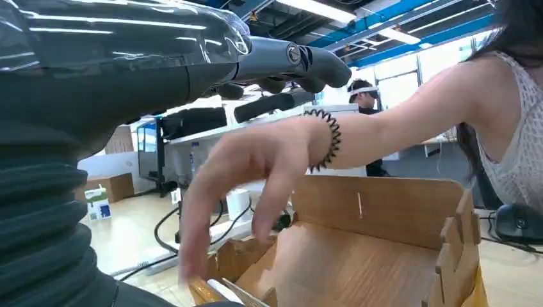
The camera sees the point at (470, 254) at a depth of 0.192 m.
